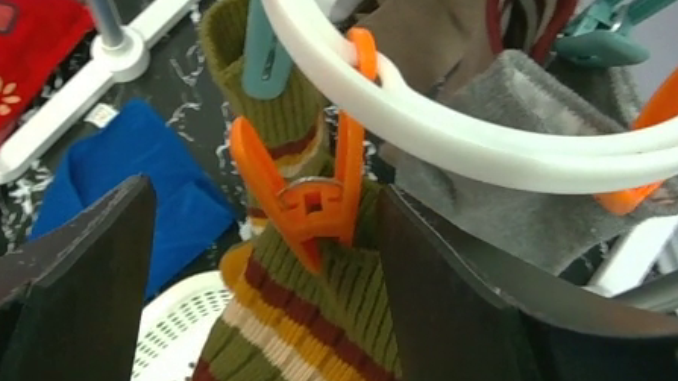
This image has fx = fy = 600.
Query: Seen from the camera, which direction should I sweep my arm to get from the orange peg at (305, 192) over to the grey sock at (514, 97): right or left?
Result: right
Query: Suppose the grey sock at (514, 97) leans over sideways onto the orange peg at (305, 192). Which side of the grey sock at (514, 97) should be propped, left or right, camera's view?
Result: left
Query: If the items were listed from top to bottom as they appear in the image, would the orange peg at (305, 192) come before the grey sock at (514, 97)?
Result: no
